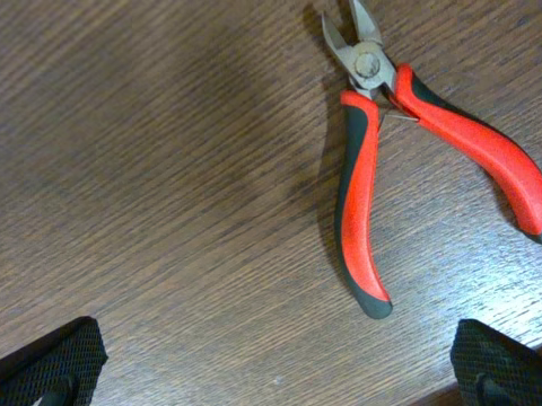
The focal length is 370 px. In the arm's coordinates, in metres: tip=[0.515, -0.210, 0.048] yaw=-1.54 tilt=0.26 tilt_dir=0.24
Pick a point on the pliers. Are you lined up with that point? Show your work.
Pliers: pixel (469, 134)
Going straight down, the gripper lands at: (281, 265)
Error right in the image ≈ 0.063 m
Error up in the image ≈ 0.051 m
Image right, in the arm's axes = (cos(yaw), sin(yaw)) = (cos(-1.54), sin(-1.54)) = (0.031, -1.000)
Image up, in the arm's axes = (-sin(yaw), cos(yaw)) = (1.000, 0.031)
Move = error right · image right + error up · image up = 0.063 · (0.031, -1.000) + 0.051 · (1.000, 0.031) = (0.053, -0.061) m
Target = tip + move = (0.515, -0.210) + (0.053, -0.061) = (0.568, -0.271) m
Length of the move = √(0.053² + (-0.061)²) = 0.081 m
Lined up (within 0.02 m)? 0.081 ≥ 0.02, so no
